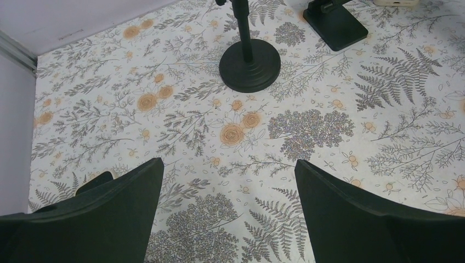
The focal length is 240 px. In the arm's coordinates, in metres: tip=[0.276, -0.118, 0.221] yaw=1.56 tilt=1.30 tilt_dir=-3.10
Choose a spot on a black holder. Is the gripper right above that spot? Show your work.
Black holder: at (333, 22)
Spot straight below the gripper: (257, 206)
Gap right in the image ≈ 0.155 m
Gap up in the image ≈ 0.328 m
Image right, in the arm's axes = (cos(yaw), sin(yaw)) = (cos(1.56), sin(1.56)) = (0.011, 1.000)
Image up, in the arm's axes = (-sin(yaw), cos(yaw)) = (-1.000, 0.011)
Move = gap right · image right + gap up · image up = 0.155 · (0.011, 1.000) + 0.328 · (-1.000, 0.011) = (-0.326, 0.159) m
Target = tip + move = (0.276, -0.118) + (-0.326, 0.159) = (-0.050, 0.041) m
Distance to move = √((-0.326)² + 0.159²) = 0.363 m
Lined up (within 0.02 m)? 0.363 ≥ 0.02, so no
